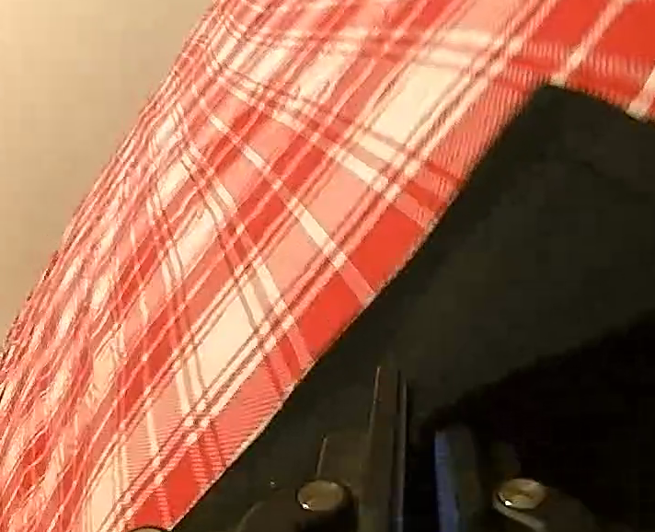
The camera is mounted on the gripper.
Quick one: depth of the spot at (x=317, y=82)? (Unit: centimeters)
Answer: About 38 centimeters.
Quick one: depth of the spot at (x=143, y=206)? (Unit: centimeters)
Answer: About 65 centimeters.
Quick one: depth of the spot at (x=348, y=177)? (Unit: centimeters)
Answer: About 28 centimeters.
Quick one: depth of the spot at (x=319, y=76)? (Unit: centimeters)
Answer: About 39 centimeters.
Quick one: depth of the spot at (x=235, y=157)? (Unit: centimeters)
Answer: About 44 centimeters.
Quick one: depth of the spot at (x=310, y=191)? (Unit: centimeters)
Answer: About 31 centimeters.
